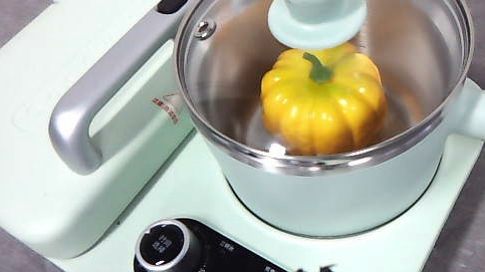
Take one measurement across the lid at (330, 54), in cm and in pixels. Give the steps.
True size ~ 15.0 cm
Opposite edges: (179, 78), (471, 32)
Size in pixels = sqrt((471 - 179)**2 + (78 - 32)**2) = 296 px
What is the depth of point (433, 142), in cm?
22.5
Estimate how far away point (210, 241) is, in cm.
28.4
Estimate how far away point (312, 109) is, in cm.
26.6
